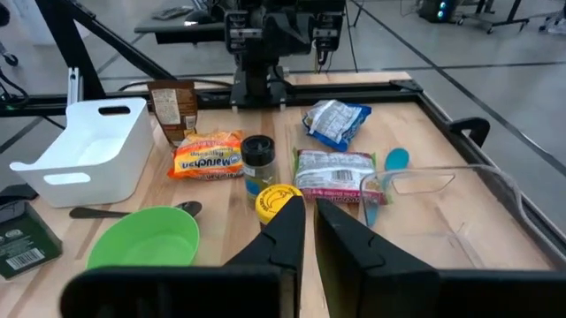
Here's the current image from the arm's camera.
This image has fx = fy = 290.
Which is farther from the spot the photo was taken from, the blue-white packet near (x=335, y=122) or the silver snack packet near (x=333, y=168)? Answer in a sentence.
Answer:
Looking at the blue-white packet near (x=335, y=122) and the silver snack packet near (x=333, y=168), the one further back is the blue-white packet.
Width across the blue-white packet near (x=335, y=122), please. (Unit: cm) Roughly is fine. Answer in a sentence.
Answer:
The physical width of the blue-white packet near (x=335, y=122) comes out to 10 cm.
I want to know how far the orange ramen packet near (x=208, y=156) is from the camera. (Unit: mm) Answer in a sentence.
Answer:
The distance from the camera to the orange ramen packet near (x=208, y=156) is 470 mm.
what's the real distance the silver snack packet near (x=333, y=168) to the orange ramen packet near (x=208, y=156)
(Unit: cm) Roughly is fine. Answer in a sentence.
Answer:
distance from the silver snack packet near (x=333, y=168) to the orange ramen packet near (x=208, y=156) is roughly 20 cm
